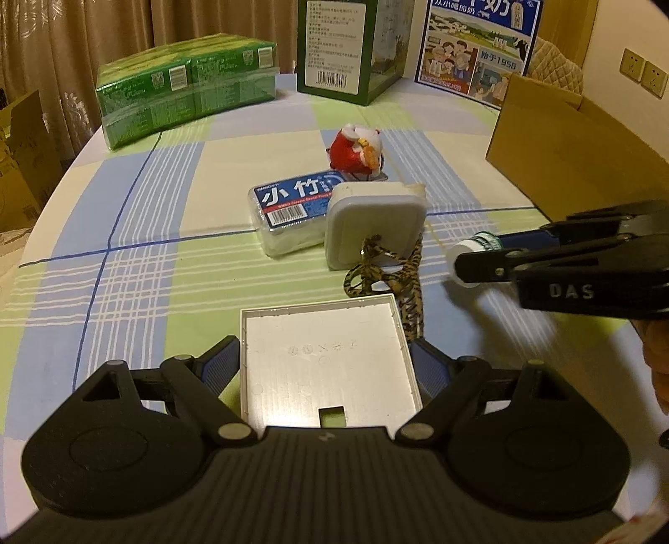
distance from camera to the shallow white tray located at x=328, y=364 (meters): 0.151
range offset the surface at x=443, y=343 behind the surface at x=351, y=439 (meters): 0.135
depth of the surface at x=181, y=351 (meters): 0.178
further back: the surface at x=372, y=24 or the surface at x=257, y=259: surface at x=372, y=24
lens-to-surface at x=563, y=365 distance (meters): 0.179
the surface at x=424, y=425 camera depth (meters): 0.062
